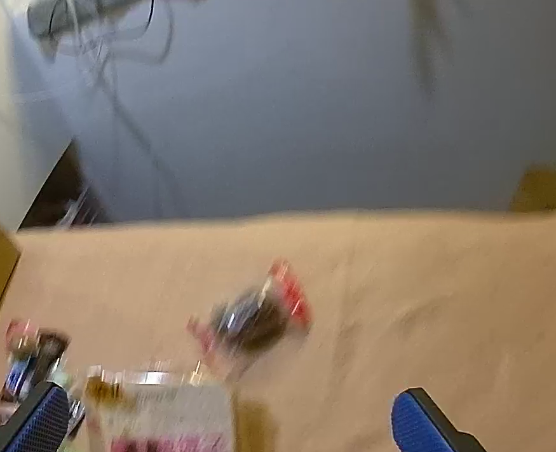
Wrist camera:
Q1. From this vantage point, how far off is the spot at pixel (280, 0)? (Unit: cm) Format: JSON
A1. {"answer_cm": 54.2}

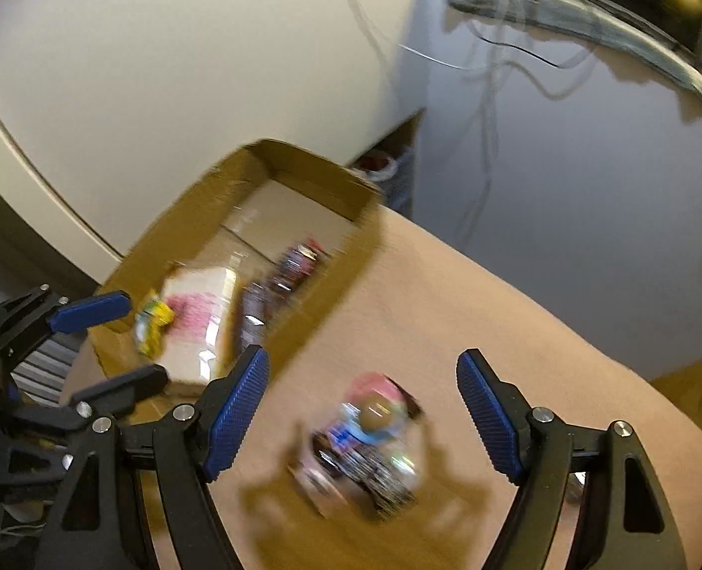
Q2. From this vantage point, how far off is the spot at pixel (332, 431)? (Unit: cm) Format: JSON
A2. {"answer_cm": 19.5}

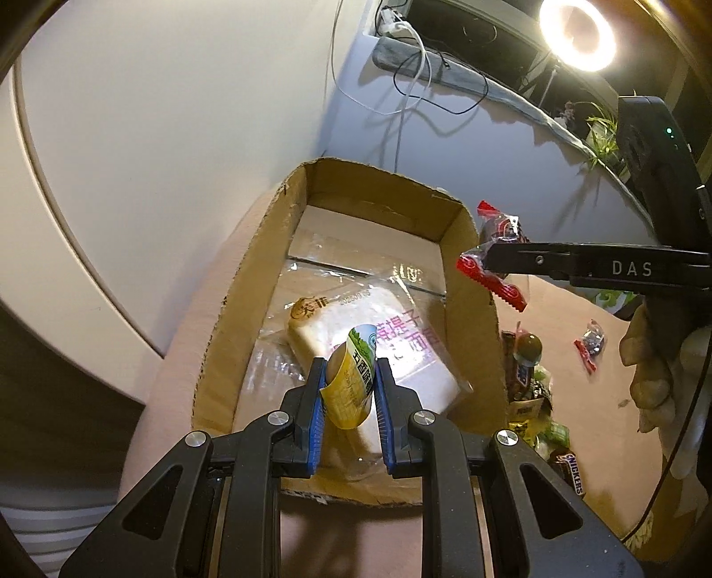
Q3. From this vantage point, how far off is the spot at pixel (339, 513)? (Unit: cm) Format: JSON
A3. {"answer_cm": 13.4}

